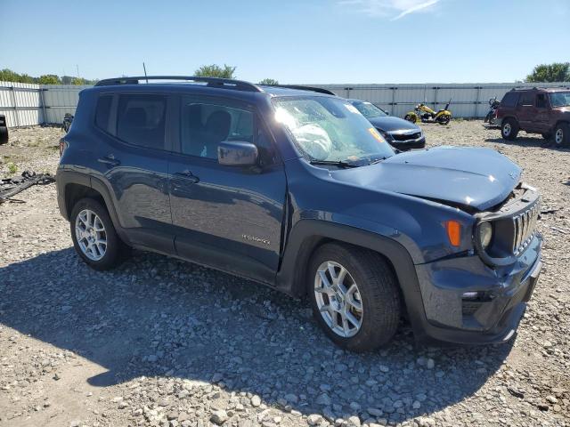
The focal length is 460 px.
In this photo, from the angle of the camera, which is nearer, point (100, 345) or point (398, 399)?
point (398, 399)

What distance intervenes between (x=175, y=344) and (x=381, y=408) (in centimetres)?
166

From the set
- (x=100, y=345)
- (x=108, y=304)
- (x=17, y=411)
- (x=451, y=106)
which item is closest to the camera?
(x=17, y=411)

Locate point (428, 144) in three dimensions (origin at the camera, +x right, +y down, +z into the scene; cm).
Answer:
(506, -243, 1631)

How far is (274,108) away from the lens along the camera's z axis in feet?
12.5

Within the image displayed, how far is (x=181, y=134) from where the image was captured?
4.23 metres

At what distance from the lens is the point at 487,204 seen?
9.93 ft

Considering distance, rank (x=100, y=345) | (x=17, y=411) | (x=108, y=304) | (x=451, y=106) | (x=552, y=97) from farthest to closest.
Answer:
(x=451, y=106), (x=552, y=97), (x=108, y=304), (x=100, y=345), (x=17, y=411)

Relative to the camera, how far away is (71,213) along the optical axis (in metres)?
5.28

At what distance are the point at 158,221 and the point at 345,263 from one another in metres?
2.01

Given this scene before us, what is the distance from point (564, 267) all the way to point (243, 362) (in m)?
3.69

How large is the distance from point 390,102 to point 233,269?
27581 millimetres

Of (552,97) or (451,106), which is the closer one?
(552,97)

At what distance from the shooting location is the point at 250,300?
4.36 metres

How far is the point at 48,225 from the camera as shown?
693 cm

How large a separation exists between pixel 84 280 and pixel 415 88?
28.2 meters

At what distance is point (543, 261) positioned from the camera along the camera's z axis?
512 cm

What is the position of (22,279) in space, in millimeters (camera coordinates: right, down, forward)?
(-2820, 713, 4984)

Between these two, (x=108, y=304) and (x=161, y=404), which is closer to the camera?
(x=161, y=404)

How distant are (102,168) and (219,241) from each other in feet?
5.42

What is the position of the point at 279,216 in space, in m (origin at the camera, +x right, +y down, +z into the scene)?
(-0.04, 0.02, 3.55)

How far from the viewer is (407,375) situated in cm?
322

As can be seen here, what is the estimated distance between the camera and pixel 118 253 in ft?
16.4
